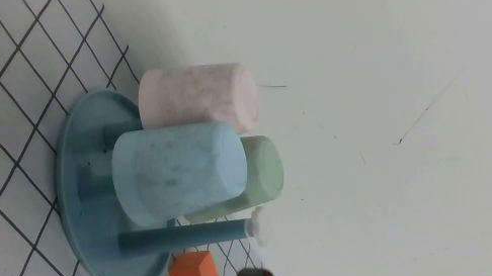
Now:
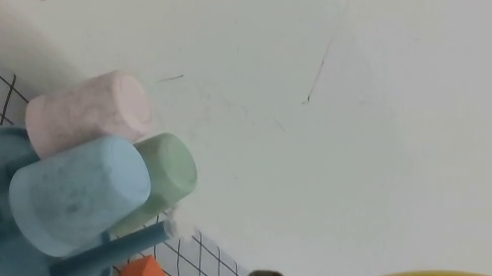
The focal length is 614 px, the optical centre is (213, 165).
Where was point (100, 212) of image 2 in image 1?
[196, 194]
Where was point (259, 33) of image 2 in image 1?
[373, 65]
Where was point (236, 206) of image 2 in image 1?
[293, 228]
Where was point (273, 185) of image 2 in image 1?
[337, 217]
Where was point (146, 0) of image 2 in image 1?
[273, 5]
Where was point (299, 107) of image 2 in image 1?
[388, 147]
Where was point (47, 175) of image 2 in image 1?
[154, 144]
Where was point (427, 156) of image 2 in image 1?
out of view
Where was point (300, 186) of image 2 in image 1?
[363, 225]
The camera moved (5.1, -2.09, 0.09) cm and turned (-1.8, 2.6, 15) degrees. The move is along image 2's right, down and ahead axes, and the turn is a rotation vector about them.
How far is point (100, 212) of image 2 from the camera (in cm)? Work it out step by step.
Match in image 1: (196, 194)
Lens distortion: small
With the camera's turn undone = (196, 194) rotated by (1.8, -2.6, -15) degrees = (174, 182)
Shift in x = 174 − 100 = 74 px
Pixels from centre = 174 − 213 = -39 px
Depth = (focal length × move right − pixels from centre × move ahead) / shift = (614 × 5.1 − (-39) × 0.09) / 74 = (3131.4 − (-3.51)) / 74 = 3134.91 / 74 = 42.4 cm
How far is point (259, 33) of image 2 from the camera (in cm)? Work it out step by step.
Match in image 1: (373, 65)
Lens distortion: small
With the camera's turn undone = (373, 65) rotated by (1.8, -2.6, -15) degrees = (311, 12)
Shift in x = 311 − 259 = 52 px
Pixels from centre = 311 − 213 = 98 px
Depth = (focal length × move right − pixels from centre × move ahead) / shift = (614 × 5.1 − 98 × 0.09) / 52 = (3131.4 − 8.82) / 52 = 3122.58 / 52 = 60.0 cm
